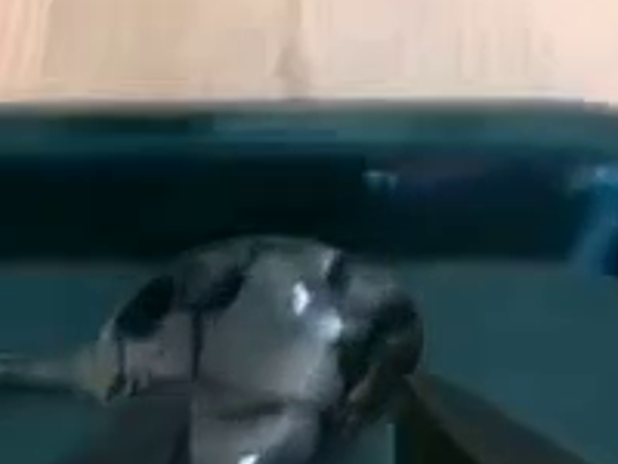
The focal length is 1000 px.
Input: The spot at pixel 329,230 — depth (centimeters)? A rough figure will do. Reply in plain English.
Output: It's about 17 cm away.
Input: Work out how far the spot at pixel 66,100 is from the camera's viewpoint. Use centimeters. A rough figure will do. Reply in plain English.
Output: It's roughly 18 cm from the lens.
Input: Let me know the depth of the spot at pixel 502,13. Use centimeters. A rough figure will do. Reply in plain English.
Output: Approximately 20 cm.
